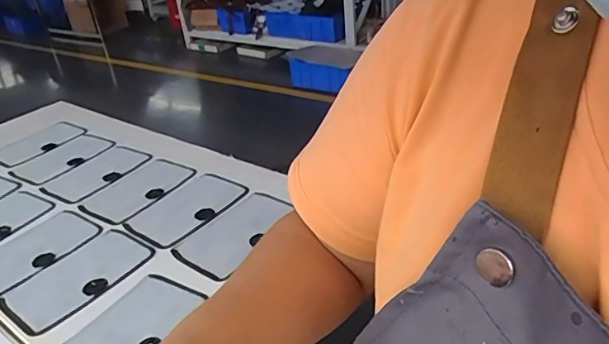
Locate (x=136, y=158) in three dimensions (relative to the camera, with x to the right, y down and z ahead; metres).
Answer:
(-0.380, -0.031, 1.090)

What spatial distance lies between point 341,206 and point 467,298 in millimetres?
120

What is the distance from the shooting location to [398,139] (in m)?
0.243

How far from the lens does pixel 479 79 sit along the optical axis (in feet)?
0.689

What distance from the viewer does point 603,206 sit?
163 mm

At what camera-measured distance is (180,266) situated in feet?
2.561

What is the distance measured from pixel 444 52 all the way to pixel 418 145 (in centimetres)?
4.4

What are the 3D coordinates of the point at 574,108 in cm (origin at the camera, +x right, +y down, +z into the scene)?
(9.9, -2.3, 17.7)

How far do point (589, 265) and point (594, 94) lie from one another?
0.197ft

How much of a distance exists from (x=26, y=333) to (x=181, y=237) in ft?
0.871

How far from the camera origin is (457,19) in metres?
0.216

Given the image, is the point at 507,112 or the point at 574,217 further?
the point at 507,112

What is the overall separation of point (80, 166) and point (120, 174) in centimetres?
10.5

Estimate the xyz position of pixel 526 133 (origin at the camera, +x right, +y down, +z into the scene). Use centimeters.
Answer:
(8.6, -1.5, 18.7)

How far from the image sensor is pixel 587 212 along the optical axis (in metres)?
0.169

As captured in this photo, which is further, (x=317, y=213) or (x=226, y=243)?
(x=226, y=243)

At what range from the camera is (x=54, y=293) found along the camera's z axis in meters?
0.756

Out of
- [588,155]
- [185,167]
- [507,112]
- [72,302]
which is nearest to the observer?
[588,155]

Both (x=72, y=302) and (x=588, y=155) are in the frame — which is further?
(x=72, y=302)

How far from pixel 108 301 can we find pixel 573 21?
729 millimetres

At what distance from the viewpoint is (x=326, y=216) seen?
0.313m

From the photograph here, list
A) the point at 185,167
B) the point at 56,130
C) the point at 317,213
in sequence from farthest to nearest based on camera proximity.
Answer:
1. the point at 56,130
2. the point at 185,167
3. the point at 317,213

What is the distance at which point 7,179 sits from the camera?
1.079 m
